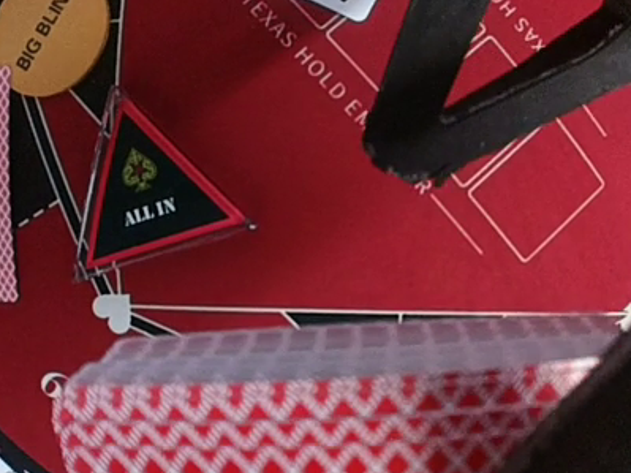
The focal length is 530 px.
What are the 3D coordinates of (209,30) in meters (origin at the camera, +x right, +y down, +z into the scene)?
(-0.037, -0.071, 0.174)

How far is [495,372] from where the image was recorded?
44mm

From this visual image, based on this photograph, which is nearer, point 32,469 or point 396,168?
point 396,168

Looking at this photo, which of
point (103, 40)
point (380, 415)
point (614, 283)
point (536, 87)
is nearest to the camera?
point (380, 415)

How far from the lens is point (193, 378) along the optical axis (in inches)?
1.84

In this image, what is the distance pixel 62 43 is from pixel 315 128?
3.82 inches

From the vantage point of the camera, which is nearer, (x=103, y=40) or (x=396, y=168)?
(x=396, y=168)

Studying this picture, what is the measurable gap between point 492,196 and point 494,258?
2.3cm

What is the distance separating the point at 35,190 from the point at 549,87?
0.173m

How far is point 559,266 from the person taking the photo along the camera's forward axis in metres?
0.189

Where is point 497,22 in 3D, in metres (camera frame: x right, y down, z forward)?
(0.064, -0.078, 0.175)

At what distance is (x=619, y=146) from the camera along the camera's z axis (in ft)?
0.598

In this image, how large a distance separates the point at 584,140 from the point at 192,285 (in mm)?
155

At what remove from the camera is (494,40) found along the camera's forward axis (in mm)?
176

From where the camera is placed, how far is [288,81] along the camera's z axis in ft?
0.582

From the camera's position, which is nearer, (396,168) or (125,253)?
(396,168)

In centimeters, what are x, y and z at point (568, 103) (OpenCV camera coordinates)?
(4.9, -2.7, 9.5)

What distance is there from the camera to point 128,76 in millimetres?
176

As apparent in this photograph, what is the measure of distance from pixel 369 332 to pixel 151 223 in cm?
13.9

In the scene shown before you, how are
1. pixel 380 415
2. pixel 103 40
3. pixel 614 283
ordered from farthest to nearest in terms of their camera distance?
pixel 614 283 > pixel 103 40 > pixel 380 415

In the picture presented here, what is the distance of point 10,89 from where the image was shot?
171 mm

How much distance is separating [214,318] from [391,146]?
11.5cm

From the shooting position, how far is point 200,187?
17.9 cm
